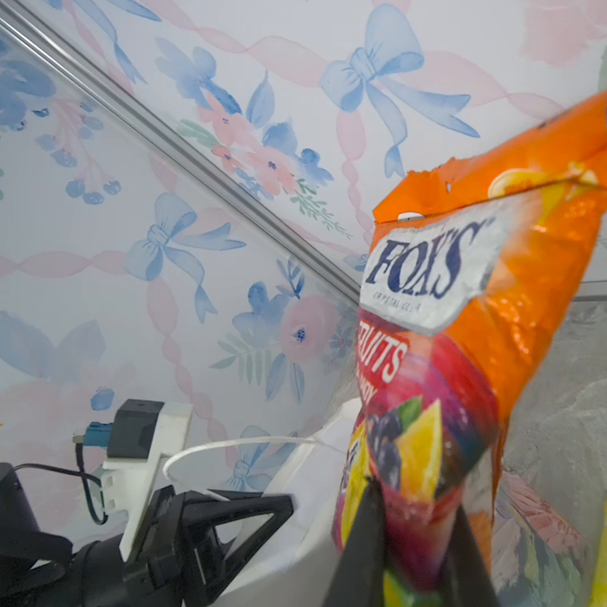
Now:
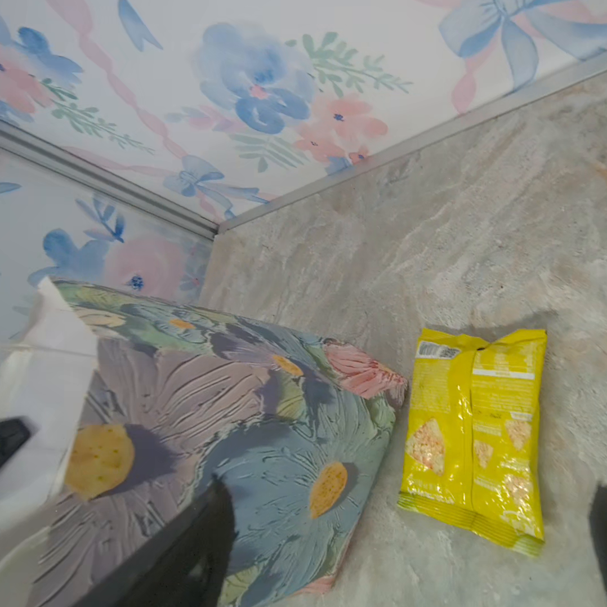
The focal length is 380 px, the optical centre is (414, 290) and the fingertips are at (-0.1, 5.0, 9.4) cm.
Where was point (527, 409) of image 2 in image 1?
out of view
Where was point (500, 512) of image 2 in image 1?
out of view
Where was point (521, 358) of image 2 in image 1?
out of view
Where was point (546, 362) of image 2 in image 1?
out of view
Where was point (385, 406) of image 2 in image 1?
[573, 568]
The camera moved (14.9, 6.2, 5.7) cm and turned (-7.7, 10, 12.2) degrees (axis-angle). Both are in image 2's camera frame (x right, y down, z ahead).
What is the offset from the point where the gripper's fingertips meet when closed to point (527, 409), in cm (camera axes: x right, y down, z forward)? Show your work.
Match in image 1: out of view, so can't triangulate
Depth ≈ 27.2 cm
Right of the camera ≈ 8.2 cm
Down from the camera ≈ 8.0 cm
From the fingertips = (right, down, depth) - fingertips = (8.2, 8.0, 27.2) - (-0.1, 5.0, 9.4) = (8.3, 3.0, 17.8) cm
Between the fingers? no
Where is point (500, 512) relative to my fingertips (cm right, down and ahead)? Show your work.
Match in image 1: out of view, so can't triangulate
Depth ≈ 27.0 cm
Right of the camera ≈ 6.2 cm
Down from the camera ≈ 14.8 cm
From the fingertips = (right, down, depth) - fingertips = (6.2, 14.8, 27.0) - (-0.1, 5.0, 9.4) = (6.3, 9.8, 17.6) cm
Between the fingers? no
